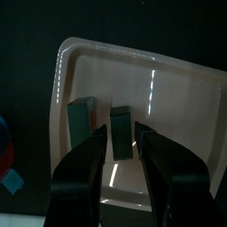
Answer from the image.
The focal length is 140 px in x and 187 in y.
1. Give me the depth of the surface at column 24, row 81.
(A) 173 mm (B) 249 mm (C) 357 mm (D) 121 mm
(A)
2. What's the distance to the pink tray at column 176, row 89 from the camera position?
(A) 96 mm (B) 172 mm
(B)
3. How far apart are the pink tray at column 176, row 89 and the surface at column 25, row 171 in real space, point to point?
(A) 119 mm (B) 222 mm (C) 414 mm
(B)
4. Is it the case that the surface at column 25, row 171 lies farther from the camera than the surface at column 60, row 39?
(A) No (B) Yes
(B)
5. So which is further, the surface at column 89, row 99 or the surface at column 25, row 191?
(A) the surface at column 89, row 99 (B) the surface at column 25, row 191
(B)
6. Estimate the distance between the camera and the surface at column 138, row 107.
(A) 176 mm (B) 99 mm
(A)
7. Need depth of the surface at column 19, row 90 from the camera.
(A) 303 mm (B) 176 mm
(B)
